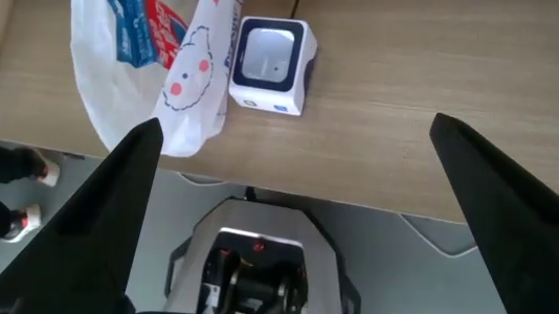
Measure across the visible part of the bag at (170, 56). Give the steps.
Physical span ≈ 19.5 cm
Opposite edges: (72, 55), (230, 57)
Span in the image = sqrt((230 - 72)^2 + (57 - 55)^2) = 158 px
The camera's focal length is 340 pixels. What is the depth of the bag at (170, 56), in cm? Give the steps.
Depth = focal length * physical span / span in the image = 340 * 19.5 / 158 = 42.0 cm
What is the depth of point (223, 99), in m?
0.49
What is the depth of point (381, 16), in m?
0.47
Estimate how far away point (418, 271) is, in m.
1.05
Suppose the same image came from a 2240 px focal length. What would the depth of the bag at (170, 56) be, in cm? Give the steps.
Depth = focal length * physical span / span in the image = 2240 * 19.5 / 158 = 276.5 cm
